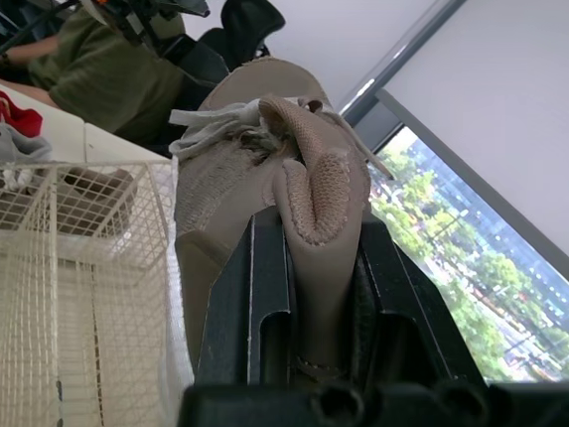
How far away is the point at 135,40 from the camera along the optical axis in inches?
10.44

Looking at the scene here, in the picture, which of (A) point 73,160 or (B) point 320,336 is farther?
(A) point 73,160

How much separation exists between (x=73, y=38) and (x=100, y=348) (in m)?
0.788

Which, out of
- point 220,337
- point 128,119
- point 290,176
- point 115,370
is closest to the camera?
point 220,337

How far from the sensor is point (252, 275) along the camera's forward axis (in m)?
0.064

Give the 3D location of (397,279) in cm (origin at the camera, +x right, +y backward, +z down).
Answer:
(1.9, -6.6, 1.1)

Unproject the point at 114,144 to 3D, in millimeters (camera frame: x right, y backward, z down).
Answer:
(-315, -708, -128)

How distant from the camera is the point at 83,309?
0.391m

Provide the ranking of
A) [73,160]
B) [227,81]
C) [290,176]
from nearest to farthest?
[290,176] < [227,81] < [73,160]

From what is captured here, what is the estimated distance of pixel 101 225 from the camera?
1.362ft

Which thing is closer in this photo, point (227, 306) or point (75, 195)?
point (227, 306)

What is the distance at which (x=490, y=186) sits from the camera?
0.815 meters

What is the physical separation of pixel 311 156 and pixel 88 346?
1.191ft

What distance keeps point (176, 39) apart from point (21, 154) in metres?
0.289

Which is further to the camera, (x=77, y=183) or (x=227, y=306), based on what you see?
(x=77, y=183)

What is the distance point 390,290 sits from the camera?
0.065 meters

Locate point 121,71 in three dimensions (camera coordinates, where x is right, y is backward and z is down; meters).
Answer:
(-0.364, -0.848, -0.318)

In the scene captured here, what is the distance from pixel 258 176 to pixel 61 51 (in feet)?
3.240

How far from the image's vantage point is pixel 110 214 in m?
0.409

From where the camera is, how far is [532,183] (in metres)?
0.775

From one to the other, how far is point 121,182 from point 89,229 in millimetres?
73

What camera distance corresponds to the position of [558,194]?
75.1 cm

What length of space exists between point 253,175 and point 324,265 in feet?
0.202
